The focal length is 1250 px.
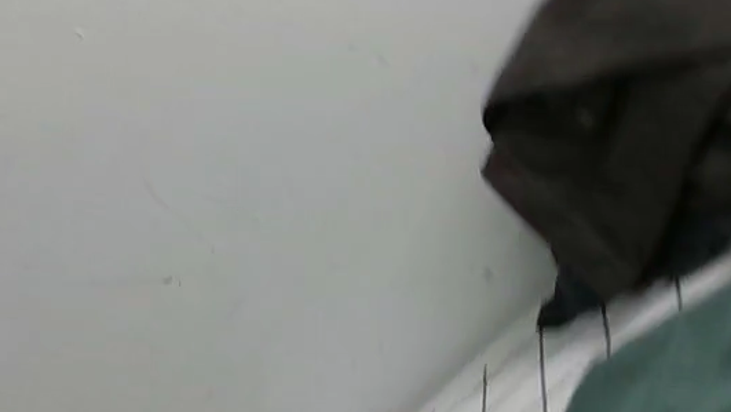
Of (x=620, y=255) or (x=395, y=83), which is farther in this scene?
(x=395, y=83)

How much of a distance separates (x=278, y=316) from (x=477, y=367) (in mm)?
139

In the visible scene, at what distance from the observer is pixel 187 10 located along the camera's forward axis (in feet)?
2.529

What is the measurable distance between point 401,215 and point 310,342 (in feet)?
0.370

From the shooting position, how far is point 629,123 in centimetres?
65.5

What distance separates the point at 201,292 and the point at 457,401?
0.611ft

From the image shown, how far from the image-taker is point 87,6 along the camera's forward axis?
77.2 cm

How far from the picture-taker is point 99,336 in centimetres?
85.6

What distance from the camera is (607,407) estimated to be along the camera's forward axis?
23.26 inches

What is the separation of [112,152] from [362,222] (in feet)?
0.541

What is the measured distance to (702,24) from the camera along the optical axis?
62.0cm

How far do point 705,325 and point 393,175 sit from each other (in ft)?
0.973

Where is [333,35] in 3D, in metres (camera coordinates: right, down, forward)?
(-0.019, -0.103, 0.772)

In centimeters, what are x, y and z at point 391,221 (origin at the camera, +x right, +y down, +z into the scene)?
(1.7, 1.0, 81.3)

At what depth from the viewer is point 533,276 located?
0.819 metres

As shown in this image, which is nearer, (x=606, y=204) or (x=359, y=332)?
(x=606, y=204)

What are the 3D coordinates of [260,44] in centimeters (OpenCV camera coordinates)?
(-6.4, -9.8, 77.7)

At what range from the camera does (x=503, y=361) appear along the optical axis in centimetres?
80.3

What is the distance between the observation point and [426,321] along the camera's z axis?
837 mm

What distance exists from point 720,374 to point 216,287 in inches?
15.91
